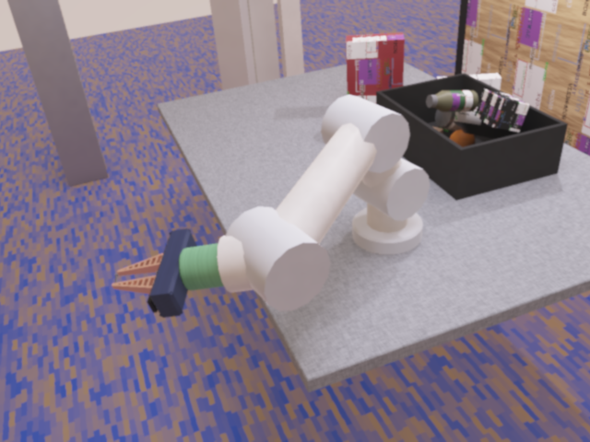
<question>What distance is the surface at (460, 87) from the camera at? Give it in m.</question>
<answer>Around 1.54m.</answer>
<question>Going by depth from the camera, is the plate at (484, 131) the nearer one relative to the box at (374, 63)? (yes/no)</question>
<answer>Yes.</answer>
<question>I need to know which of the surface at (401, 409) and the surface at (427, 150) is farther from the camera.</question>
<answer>The surface at (401, 409).</answer>
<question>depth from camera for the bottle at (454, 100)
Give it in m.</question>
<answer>Around 1.36m.</answer>
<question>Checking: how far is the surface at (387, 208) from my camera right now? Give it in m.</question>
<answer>Around 1.02m.</answer>
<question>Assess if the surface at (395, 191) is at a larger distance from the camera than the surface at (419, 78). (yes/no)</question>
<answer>No.</answer>
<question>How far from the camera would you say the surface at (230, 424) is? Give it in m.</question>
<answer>Around 1.55m.</answer>
